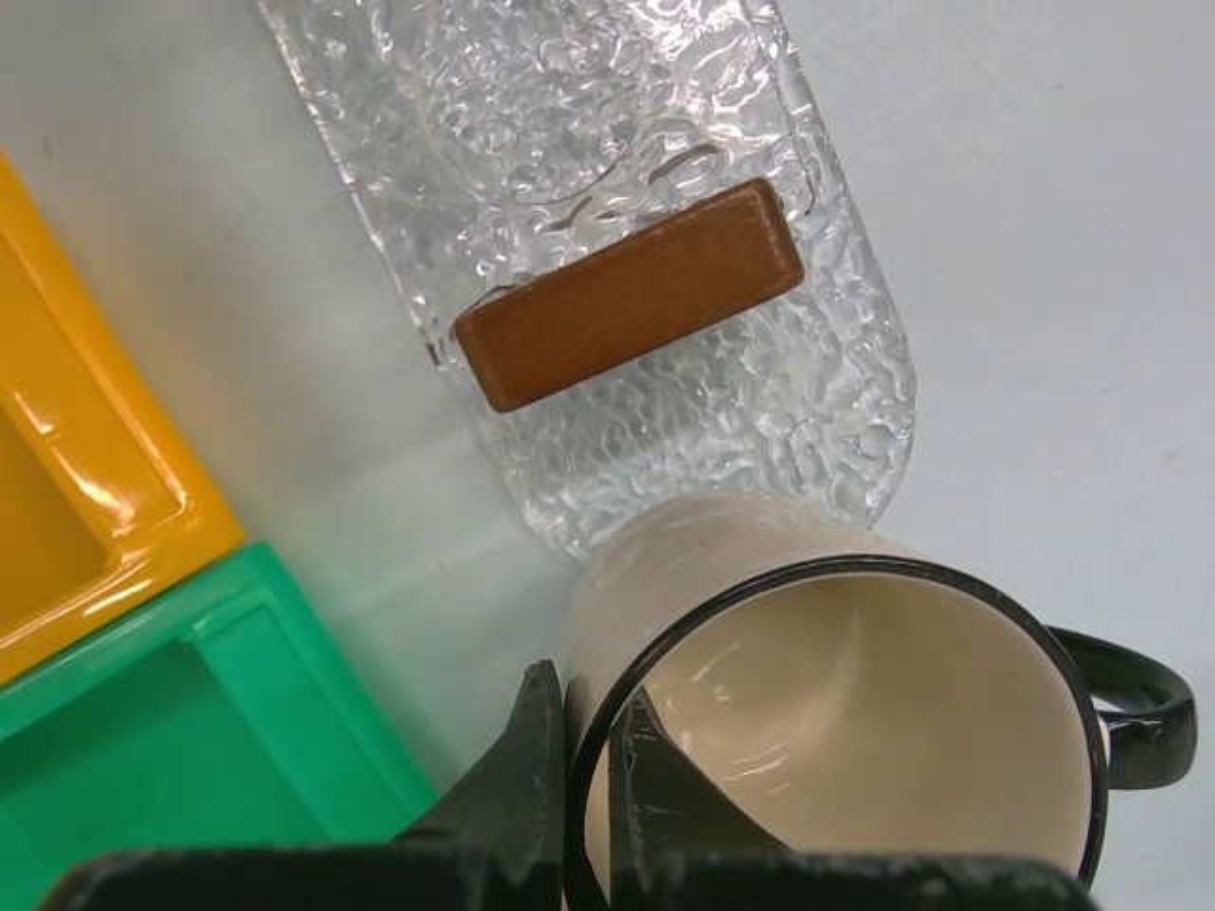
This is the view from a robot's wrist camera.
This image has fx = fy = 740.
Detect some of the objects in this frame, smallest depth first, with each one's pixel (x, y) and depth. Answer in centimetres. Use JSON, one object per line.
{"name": "brown wooden block", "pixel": [724, 255], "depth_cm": 12.3}
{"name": "orange plastic tray", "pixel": [105, 507], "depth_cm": 18.2}
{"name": "clear textured plastic tray", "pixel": [485, 147], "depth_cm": 19.6}

